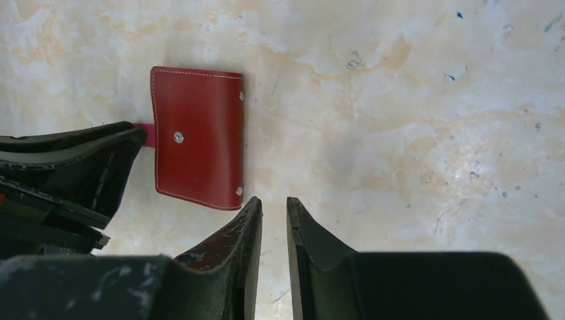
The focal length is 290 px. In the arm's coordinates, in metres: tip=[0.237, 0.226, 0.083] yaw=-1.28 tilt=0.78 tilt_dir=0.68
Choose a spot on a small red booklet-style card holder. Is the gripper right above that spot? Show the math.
Small red booklet-style card holder: at (194, 135)
Where the gripper would land: (309, 175)
Offset right in the image ≈ -0.088 m
Offset up in the image ≈ 0.028 m
Image right, in the arm's axes = (cos(yaw), sin(yaw)) = (cos(-1.28), sin(-1.28)) = (0.287, -0.958)
Image up, in the arm's axes = (-sin(yaw), cos(yaw)) = (0.958, 0.287)
Move = offset right * image right + offset up * image up = -0.088 * (0.287, -0.958) + 0.028 * (0.958, 0.287) = (0.002, 0.092) m
Goal = tip + move = (0.237, 0.226) + (0.002, 0.092) = (0.239, 0.318) m
Length of the move = sqrt(0.002^2 + 0.092^2) = 0.092 m
Lined up (within 0.02 m)? 0.092 >= 0.02, so no
